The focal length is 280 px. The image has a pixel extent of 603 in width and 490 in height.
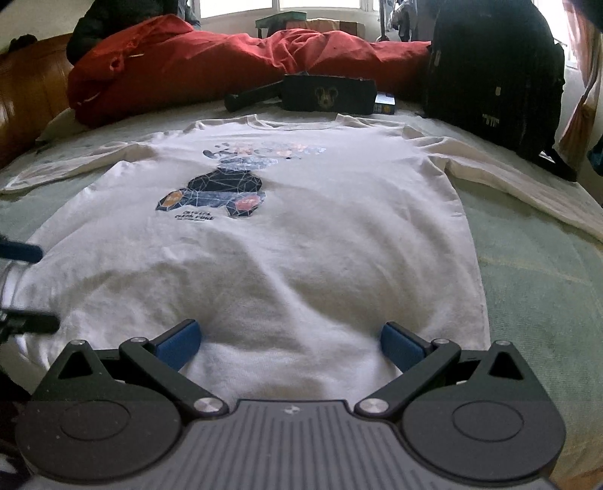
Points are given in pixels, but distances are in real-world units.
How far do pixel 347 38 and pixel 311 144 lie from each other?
0.747 m

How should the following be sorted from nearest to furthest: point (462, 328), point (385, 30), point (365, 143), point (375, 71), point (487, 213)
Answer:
point (462, 328)
point (487, 213)
point (365, 143)
point (375, 71)
point (385, 30)

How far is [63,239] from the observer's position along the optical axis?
0.206m

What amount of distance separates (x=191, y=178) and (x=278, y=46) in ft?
2.551

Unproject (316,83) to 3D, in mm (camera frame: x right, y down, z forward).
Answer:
(53, -368, 504)

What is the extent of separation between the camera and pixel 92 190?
0.915 ft

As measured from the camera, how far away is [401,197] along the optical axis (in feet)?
0.721

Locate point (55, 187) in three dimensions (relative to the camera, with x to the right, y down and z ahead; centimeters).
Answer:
(-38.3, -11.7, 32.4)

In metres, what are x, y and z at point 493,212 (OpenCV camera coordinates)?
(0.198, -0.046, 0.221)

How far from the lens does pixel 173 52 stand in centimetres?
62.8

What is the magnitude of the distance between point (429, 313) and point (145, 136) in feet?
1.932

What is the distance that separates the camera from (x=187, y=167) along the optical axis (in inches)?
11.70

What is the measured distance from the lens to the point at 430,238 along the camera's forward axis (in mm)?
182

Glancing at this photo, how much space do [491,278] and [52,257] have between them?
357 mm

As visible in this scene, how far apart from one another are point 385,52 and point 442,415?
2.969ft

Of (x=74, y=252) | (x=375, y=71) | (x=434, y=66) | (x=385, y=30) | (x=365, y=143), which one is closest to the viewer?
(x=74, y=252)

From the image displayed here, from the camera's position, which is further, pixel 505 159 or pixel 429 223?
pixel 505 159

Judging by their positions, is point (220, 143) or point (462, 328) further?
point (220, 143)

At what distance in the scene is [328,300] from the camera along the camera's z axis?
0.151 metres

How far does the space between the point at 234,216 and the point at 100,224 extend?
0.442 feet

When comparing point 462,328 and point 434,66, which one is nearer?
point 462,328

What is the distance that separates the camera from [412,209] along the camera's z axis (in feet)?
0.681

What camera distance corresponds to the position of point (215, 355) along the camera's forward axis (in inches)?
5.12
